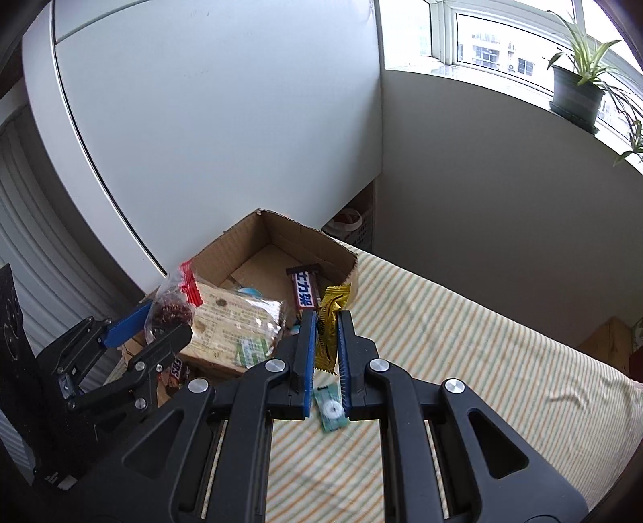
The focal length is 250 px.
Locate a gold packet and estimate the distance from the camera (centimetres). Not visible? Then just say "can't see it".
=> (330, 322), 11.4 centimeters
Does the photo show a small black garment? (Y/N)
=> N.
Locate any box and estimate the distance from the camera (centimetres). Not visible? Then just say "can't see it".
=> (281, 257), 33.8 centimeters
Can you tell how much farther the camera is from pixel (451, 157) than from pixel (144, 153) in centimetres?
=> 31.8 centimeters.
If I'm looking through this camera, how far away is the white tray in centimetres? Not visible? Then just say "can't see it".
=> can't see it
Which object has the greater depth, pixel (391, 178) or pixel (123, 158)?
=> Pixel (391, 178).
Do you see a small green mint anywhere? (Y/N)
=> Y.
